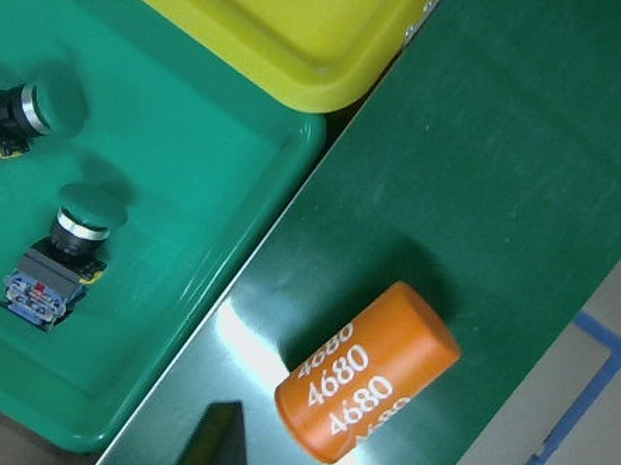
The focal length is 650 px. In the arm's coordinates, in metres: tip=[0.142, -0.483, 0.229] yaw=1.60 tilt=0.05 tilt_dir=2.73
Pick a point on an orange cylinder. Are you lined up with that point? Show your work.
Orange cylinder: pixel (367, 372)
Spot straight below the gripper: (411, 283)
Offset right in the image ≈ -0.021 m
Offset up in the image ≈ -0.034 m
Image right, in the arm's axes = (cos(yaw), sin(yaw)) = (cos(1.60), sin(1.60)) = (-0.029, 1.000)
Image up, in the arm's axes = (-sin(yaw), cos(yaw)) = (-1.000, -0.029)
Move = offset right × image right + offset up × image up = -0.021 × (-0.029, 1.000) + (-0.034) × (-1.000, -0.029) = (0.035, -0.020) m
Goal = tip + move = (0.142, -0.483) + (0.035, -0.020) = (0.177, -0.503) m
Distance to move = √(0.035² + (-0.020)²) = 0.040 m
Lined up (within 0.02 m)? 0.040 ≥ 0.02, so no
